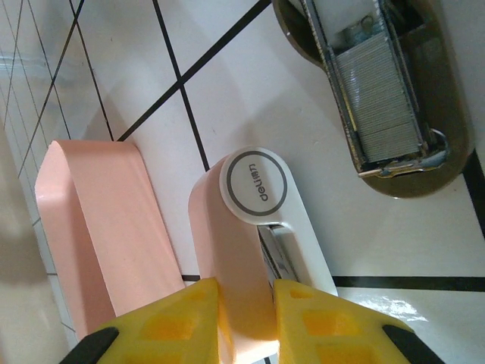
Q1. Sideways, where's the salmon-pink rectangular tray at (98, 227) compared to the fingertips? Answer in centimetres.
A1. Left by 7.7 centimetres

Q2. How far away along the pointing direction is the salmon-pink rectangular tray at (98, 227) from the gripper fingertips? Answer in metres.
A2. 0.061 metres

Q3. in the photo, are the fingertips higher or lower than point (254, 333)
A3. Higher

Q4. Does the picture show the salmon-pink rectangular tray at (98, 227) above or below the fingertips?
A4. Above

